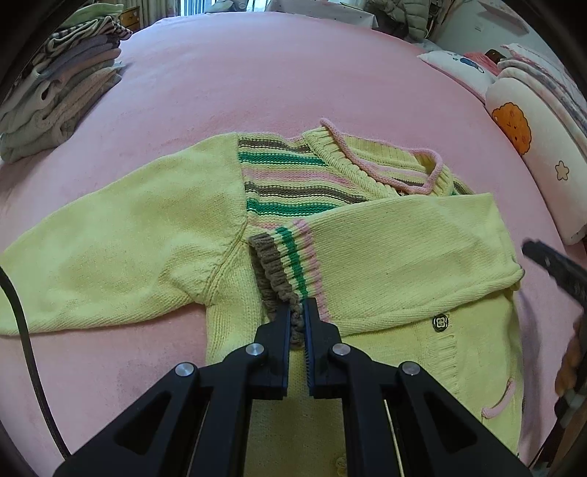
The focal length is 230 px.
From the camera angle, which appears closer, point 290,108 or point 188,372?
point 188,372

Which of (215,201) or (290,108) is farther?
(290,108)

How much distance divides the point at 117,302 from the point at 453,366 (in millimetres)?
225

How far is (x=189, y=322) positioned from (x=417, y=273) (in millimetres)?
146

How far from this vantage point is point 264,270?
0.120 m

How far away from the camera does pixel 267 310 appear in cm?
11.7

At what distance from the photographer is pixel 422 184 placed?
190 millimetres

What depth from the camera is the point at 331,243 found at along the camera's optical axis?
0.131 meters

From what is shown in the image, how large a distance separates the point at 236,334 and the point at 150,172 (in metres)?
0.134

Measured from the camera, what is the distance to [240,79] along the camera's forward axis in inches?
9.00

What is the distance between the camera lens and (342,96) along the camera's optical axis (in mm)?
246

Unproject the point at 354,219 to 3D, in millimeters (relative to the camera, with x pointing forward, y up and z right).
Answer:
(137, 19, 38)

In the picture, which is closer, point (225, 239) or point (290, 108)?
point (225, 239)

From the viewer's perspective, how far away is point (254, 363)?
72mm

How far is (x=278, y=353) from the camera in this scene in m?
0.079

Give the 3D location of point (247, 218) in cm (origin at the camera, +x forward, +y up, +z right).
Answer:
(13.2, 1.9, -2.7)

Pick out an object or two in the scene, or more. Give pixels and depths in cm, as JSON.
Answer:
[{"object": "yellow knit cardigan", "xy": [385, 257], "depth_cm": 13.6}, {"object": "pink bed cover", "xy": [294, 73], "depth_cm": 25.6}]
